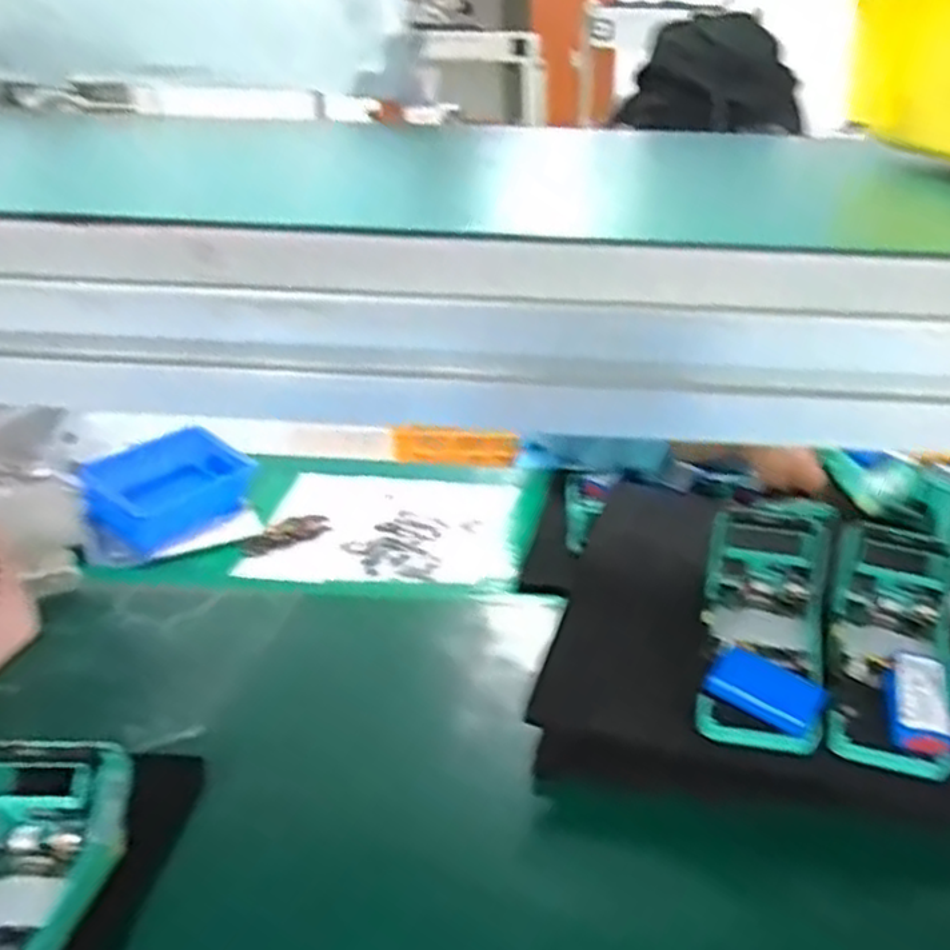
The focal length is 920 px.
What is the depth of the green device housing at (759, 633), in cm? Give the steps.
Endpoints: (774, 500), (757, 749)
Actual span ≈ 17.3 cm
Span in the image = √((774 − 757)² + (749 − 500)²) = 250 px
Distance from the camera = focal length × actual span / span in the image = 920 × 17.3 / 250 = 63.7 cm
